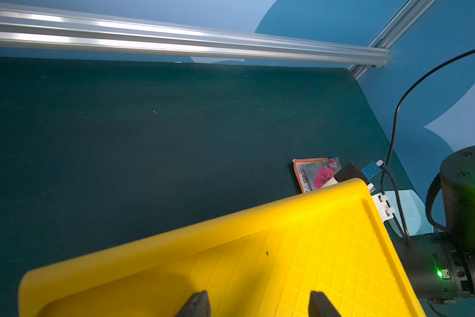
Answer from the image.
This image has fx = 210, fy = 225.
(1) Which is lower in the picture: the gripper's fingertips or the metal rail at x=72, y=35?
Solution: the gripper's fingertips
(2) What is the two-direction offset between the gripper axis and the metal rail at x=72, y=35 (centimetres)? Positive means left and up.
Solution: [24.9, 11.5]
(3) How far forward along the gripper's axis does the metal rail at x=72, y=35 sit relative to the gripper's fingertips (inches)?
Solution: 10.3
